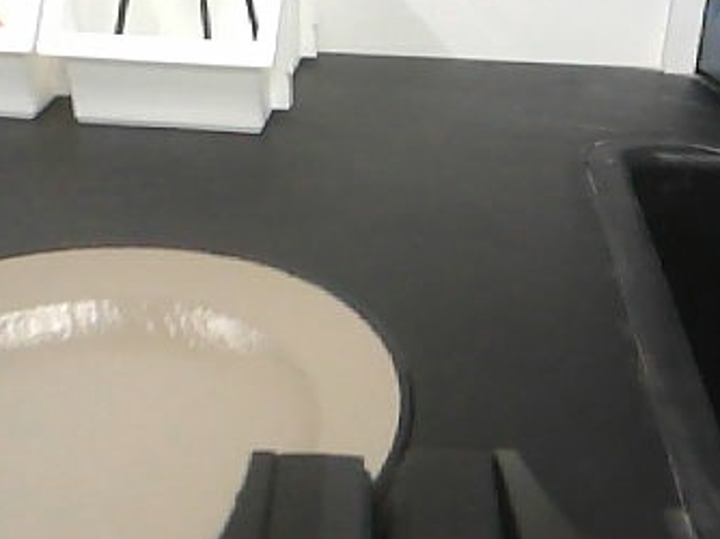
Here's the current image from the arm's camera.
### Compute the norm of the vector from pixel (419, 425) to pixel (617, 266). Measure in cm.
18 centimetres

### Need to know the nearer one: pixel (617, 266) or pixel (210, 20).
pixel (617, 266)

### Please give distance of pixel (210, 20) from pixel (182, 229). Measure in cm.
32 centimetres

### Which sits closer to the camera, pixel (436, 26) or pixel (419, 425), in this frame?
pixel (419, 425)

